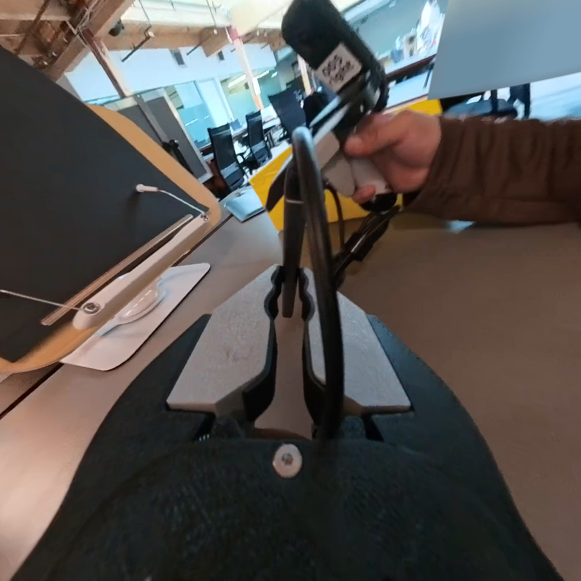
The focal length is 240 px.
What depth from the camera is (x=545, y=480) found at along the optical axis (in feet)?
0.386

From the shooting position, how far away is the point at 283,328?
0.259 m

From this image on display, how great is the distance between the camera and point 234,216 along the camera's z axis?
645 millimetres

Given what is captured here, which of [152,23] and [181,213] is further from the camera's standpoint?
[152,23]

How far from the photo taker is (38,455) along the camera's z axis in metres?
0.237

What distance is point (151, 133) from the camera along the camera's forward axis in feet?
2.627

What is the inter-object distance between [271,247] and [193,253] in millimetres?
209

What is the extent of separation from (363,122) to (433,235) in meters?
0.151

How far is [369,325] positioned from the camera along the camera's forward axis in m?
0.090

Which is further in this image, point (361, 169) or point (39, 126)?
point (39, 126)

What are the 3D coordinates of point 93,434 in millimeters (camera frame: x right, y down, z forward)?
(-190, 139, 235)

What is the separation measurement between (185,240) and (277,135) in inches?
219.67

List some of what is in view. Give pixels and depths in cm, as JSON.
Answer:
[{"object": "slim grey hub", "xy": [290, 239], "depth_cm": 11.2}, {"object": "desk", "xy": [456, 314], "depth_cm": 20.2}]

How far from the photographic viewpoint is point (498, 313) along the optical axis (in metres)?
0.190

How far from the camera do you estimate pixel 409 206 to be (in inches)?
11.79

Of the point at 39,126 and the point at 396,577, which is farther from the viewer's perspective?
the point at 39,126

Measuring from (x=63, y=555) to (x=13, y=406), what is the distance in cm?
45.2

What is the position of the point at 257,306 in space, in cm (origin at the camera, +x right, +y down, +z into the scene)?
(-1.4, 0.7, 10.0)
